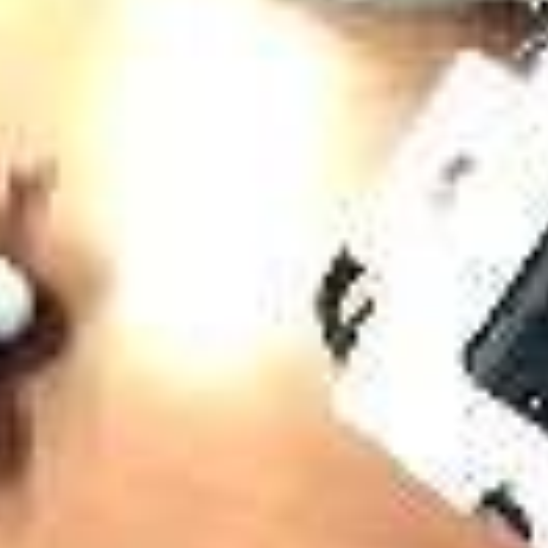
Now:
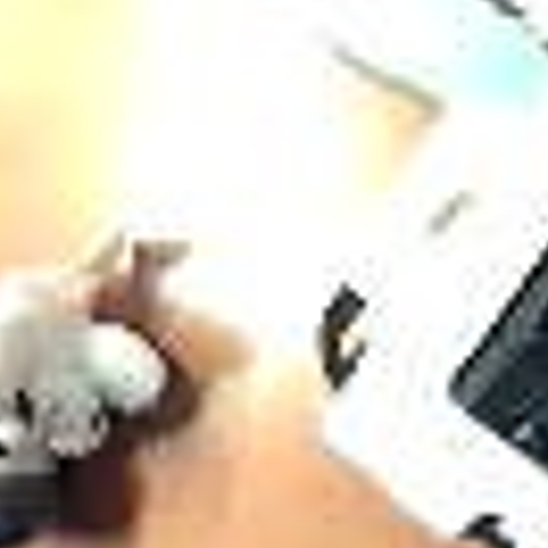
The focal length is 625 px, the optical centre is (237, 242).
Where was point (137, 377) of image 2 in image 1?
[4, 303]
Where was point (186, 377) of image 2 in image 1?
[58, 304]
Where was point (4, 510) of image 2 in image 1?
out of view
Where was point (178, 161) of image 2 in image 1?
[47, 93]
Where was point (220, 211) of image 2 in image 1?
[83, 137]
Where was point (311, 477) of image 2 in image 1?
[176, 396]
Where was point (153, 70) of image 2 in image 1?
[26, 10]
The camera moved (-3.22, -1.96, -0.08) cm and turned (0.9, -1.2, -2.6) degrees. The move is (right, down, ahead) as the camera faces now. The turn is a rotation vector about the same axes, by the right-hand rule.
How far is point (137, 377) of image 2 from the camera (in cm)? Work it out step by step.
Same point in image 1: (4, 303)
Lens distortion: too large to triangulate
Depth by eye ≈ 16.2 cm
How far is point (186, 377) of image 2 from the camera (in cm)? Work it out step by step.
Same point in image 1: (58, 304)
Lens distortion: small
Without the rotation = (58, 304) rotated by (-0.9, 1.2, 2.6) degrees = (69, 306)
Disparity in x = 69 - 186 = -117 px
Pixels from centre = 69 - 237 = -168 px
Depth = (focal length × move right - pixels from centre × move ahead) / disparity = (625 × (-3.22) - (-168) × (-0.08)) / (-117) = (-2012.5 - 13.44) / (-117) = -2025.94 / (-117) = 17.3 cm
